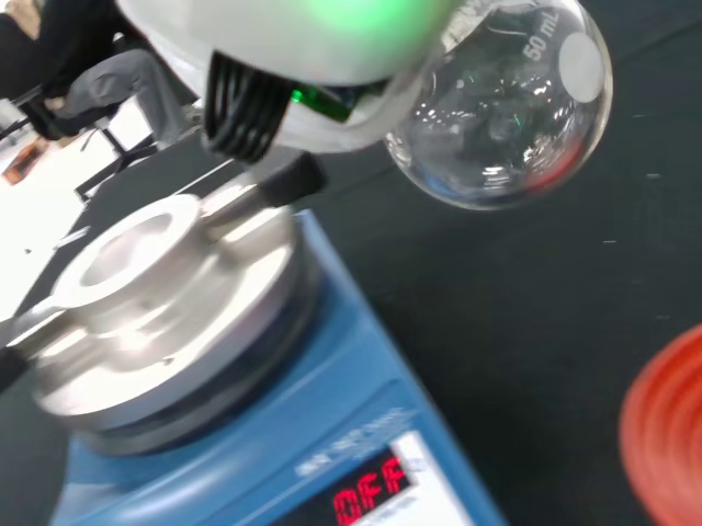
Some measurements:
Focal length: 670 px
Prompt: I'd like the distance from the camera to the surface at column 63, row 308.
[A] 0.158 m
[B] 0.291 m
Response: [B] 0.291 m

Prompt: How far away does the surface at column 677, row 259 sit from the point where this was shot?
[A] 0.181 m
[B] 0.307 m
[C] 0.107 m
Response: [B] 0.307 m

Prompt: Guess how far the surface at column 281, row 157 is from the lens.
[A] 0.422 m
[B] 0.202 m
[C] 0.292 m
[D] 0.140 m
Response: [C] 0.292 m

Prompt: Estimate the distance that separates the surface at column 677, row 259 and the surface at column 281, row 157.
[A] 0.292 m
[B] 0.184 m
Response: [B] 0.184 m

Prompt: Estimate how far from the lens the surface at column 235, row 350 is.
[A] 0.265 m
[B] 0.555 m
[C] 0.126 m
Response: [A] 0.265 m

